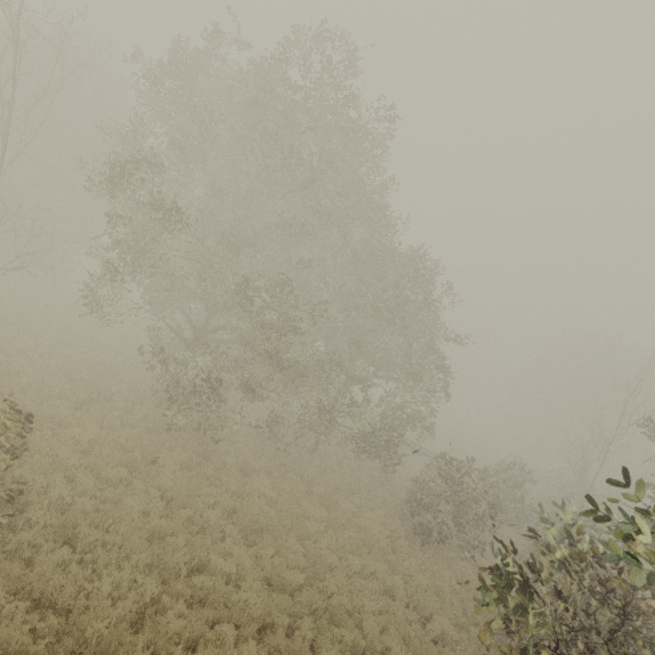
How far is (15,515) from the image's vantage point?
9319 millimetres

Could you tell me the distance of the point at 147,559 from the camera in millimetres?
9608

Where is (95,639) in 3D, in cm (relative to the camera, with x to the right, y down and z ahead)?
(-386, 517, 719)

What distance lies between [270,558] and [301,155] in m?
12.5

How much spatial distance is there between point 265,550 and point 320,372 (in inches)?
309

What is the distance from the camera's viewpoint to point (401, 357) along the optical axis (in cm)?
2044

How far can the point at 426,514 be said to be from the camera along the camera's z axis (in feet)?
60.1

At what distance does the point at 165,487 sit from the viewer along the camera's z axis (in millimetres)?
12907

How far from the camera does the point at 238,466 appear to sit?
16.5 m

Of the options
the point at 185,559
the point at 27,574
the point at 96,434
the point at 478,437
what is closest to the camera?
the point at 27,574

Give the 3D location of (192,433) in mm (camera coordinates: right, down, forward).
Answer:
(-5306, 4122, 16802)

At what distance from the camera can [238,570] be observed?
10.8m

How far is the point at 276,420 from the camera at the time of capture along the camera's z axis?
18741mm

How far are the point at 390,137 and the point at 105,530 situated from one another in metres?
15.7

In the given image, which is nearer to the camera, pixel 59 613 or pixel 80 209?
pixel 59 613

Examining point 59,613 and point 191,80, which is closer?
point 59,613

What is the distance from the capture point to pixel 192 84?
16558 millimetres

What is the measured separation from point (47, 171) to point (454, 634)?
31688mm

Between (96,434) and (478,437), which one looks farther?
(478,437)

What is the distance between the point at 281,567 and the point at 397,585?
431cm

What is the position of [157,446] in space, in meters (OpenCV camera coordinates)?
(-5.94, 4.14, 14.98)

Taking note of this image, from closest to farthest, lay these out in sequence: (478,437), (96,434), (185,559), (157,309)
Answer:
(185,559) < (96,434) < (157,309) < (478,437)
